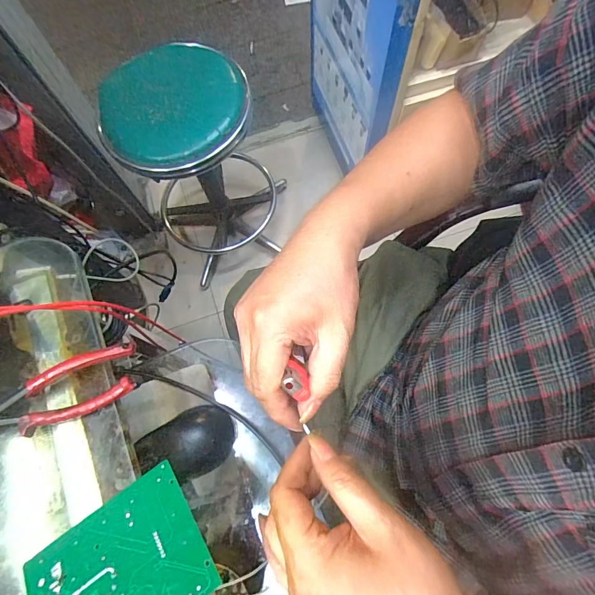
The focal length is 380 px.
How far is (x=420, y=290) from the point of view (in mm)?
507

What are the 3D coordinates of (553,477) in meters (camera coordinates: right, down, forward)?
(0.156, 0.110, 0.231)

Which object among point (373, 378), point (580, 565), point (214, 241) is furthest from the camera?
point (214, 241)

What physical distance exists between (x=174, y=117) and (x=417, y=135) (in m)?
0.612

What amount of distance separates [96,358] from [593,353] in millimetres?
347

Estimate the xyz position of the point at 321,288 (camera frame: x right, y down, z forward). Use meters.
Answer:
(0.016, -0.006, 0.256)

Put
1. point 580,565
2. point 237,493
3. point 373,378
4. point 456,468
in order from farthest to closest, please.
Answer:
point 373,378
point 237,493
point 456,468
point 580,565

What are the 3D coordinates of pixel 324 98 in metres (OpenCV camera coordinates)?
(0.096, -0.717, 1.365)

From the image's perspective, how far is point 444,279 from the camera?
508 mm

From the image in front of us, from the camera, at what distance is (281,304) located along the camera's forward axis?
24.4cm

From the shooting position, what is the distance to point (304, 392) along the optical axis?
24.9 cm

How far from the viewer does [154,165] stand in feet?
2.502

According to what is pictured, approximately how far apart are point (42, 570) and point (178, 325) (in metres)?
0.973

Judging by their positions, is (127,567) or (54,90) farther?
(54,90)

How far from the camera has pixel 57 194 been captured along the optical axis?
1005 millimetres

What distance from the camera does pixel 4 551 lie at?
35.9 centimetres

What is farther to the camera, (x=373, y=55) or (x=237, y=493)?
(x=373, y=55)

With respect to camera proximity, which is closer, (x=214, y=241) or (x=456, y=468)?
(x=456, y=468)

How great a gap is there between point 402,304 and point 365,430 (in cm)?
17.0

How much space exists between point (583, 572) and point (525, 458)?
84mm

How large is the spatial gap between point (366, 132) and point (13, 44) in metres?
0.777

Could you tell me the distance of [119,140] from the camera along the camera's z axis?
0.783 m

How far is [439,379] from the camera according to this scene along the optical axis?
1.106 ft
